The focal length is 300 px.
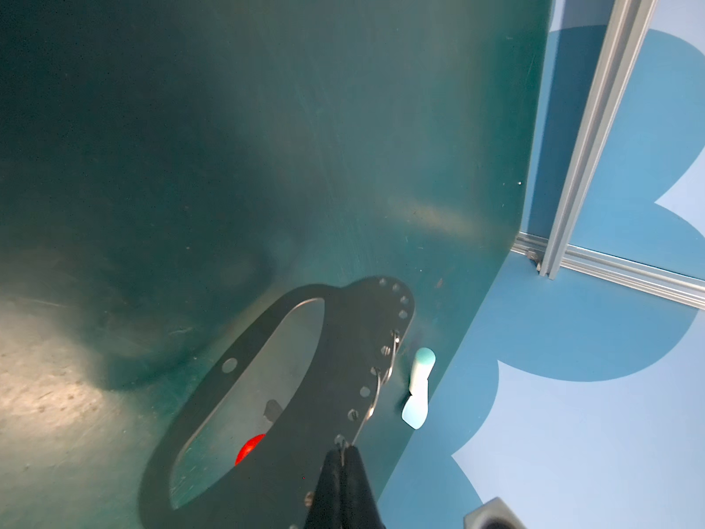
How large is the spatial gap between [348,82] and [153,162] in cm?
10.8

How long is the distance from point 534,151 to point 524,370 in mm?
388

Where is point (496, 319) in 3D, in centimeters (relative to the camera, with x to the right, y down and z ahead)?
(31.5, 11.6, 65.6)

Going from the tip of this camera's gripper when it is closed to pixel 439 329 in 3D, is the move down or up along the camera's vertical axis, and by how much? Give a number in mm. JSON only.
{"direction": "down", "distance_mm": 38}

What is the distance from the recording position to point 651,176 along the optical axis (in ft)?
1.491

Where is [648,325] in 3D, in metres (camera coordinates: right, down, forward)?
(0.557, 0.108, 0.574)

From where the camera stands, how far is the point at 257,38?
12.4 cm

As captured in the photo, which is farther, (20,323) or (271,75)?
(271,75)

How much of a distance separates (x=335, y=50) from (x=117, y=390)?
178 mm

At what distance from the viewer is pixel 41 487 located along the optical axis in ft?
0.345

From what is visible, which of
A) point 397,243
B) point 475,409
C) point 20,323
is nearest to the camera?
point 20,323

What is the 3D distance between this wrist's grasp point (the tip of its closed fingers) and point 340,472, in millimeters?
13

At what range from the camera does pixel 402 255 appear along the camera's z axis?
28.4cm

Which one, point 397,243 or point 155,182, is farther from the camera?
point 397,243

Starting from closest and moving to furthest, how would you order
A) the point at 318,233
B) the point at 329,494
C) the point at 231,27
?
the point at 329,494
the point at 231,27
the point at 318,233

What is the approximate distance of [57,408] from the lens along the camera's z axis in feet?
0.337

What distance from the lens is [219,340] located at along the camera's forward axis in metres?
0.152

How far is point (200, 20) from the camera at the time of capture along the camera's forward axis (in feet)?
0.355

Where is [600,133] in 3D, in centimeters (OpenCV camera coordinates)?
(30.3, -14.7, 39.2)

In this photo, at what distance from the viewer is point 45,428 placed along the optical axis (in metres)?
0.101

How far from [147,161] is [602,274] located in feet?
2.527

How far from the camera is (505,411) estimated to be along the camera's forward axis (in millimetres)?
586

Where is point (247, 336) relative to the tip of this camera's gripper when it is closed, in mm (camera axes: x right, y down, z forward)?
(-55, -20, 75)

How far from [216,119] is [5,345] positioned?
0.101m

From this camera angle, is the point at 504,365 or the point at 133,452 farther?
the point at 504,365

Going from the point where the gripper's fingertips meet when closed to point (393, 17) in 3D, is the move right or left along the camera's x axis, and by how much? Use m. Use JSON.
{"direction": "right", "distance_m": 0.027}

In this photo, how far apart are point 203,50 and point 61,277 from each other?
0.088m
